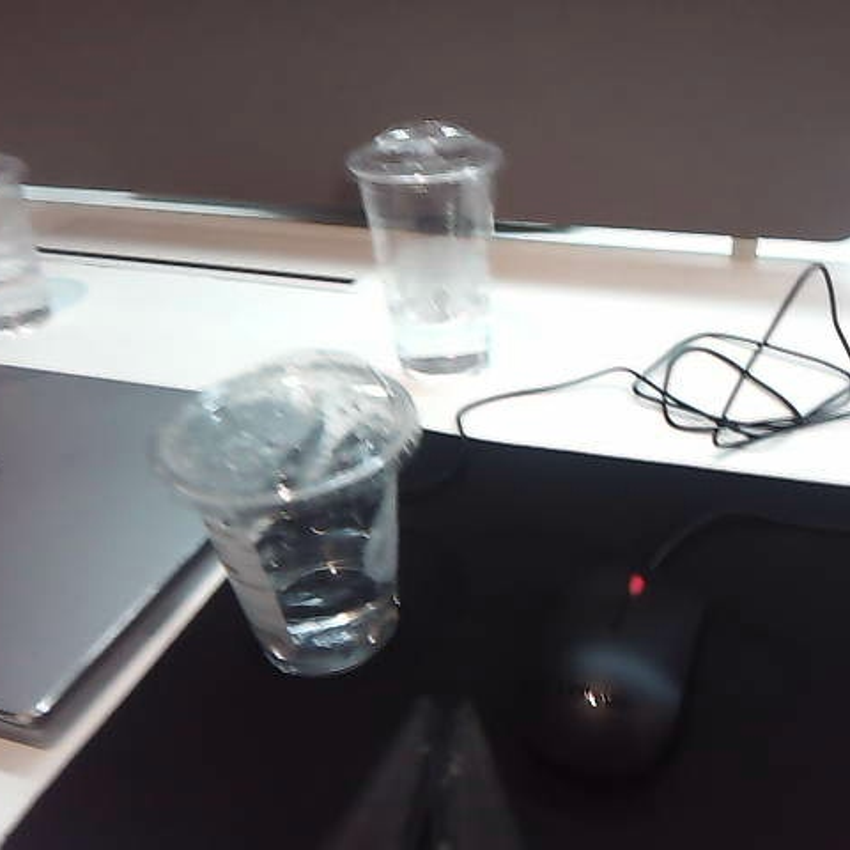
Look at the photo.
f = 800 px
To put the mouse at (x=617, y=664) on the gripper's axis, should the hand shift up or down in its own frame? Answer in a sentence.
You'd move down.

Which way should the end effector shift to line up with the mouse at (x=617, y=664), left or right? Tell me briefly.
Right for the mouse at (x=617, y=664).

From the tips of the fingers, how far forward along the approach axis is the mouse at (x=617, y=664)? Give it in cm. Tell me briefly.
Looks like 14.6 cm.

